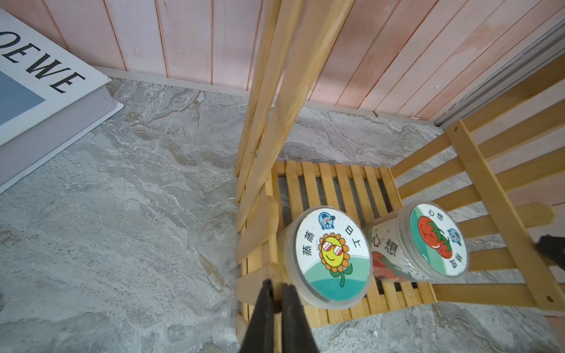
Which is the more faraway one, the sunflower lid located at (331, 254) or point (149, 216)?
point (149, 216)
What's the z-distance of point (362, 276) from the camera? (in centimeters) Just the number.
17.3
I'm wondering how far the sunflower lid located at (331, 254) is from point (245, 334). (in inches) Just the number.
4.8
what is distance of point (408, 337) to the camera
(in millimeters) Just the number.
273
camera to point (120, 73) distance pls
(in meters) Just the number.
0.314
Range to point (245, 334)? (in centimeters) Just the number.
6.6
